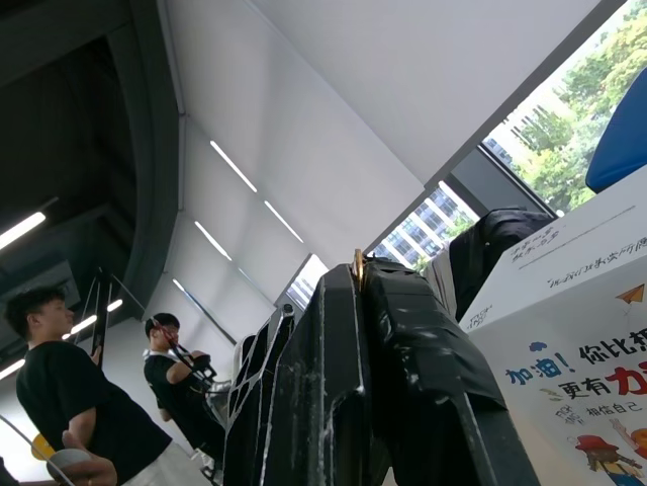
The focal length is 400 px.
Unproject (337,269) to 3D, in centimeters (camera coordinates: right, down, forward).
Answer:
(0.4, 0.5, 8.9)

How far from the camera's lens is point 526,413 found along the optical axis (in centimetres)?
26.1

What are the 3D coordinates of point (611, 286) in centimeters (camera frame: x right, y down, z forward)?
(13.6, 1.8, 18.4)

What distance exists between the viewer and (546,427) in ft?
0.840

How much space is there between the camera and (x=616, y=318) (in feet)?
0.625

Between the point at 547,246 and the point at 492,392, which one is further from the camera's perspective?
the point at 547,246

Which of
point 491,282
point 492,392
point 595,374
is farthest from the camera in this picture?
point 491,282

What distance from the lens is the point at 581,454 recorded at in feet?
0.813

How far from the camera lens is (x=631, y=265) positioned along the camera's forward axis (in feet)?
0.569

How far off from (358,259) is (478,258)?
0.870 meters

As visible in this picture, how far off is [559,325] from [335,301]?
19.1 centimetres

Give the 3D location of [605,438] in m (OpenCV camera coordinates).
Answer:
(0.166, 0.111, 0.230)

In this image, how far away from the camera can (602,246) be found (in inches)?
8.14

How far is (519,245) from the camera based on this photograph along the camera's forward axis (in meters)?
0.339

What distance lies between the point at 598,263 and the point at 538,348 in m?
0.062

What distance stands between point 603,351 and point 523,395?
67 mm

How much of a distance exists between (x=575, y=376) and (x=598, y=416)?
0.029 meters

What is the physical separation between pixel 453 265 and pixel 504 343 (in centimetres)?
76.3

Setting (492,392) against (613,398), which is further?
(613,398)

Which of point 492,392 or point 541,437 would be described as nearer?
point 492,392

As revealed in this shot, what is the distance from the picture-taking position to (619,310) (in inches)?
7.37

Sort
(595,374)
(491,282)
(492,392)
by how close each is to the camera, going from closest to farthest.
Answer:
(492,392)
(595,374)
(491,282)

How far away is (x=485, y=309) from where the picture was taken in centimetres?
27.0
